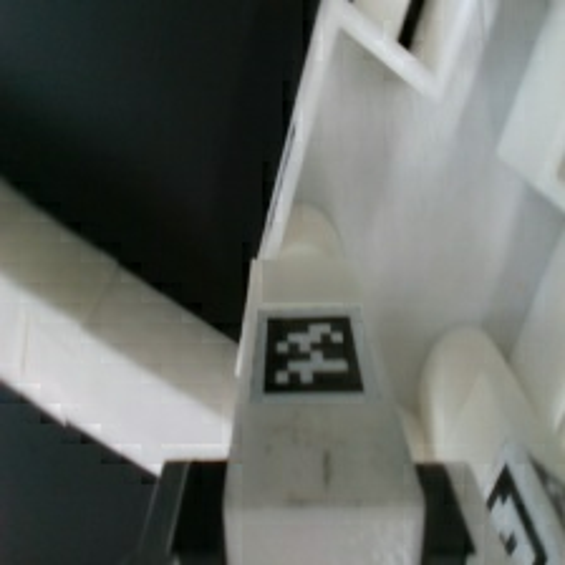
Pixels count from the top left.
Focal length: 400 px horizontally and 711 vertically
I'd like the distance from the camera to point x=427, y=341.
0.152 m.

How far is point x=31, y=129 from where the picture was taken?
0.141 m.

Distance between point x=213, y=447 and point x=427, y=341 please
0.082 m.

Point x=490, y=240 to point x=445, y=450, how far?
0.046 m.

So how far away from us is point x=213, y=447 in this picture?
0.133 m.

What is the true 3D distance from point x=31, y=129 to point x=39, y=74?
0.012 m.

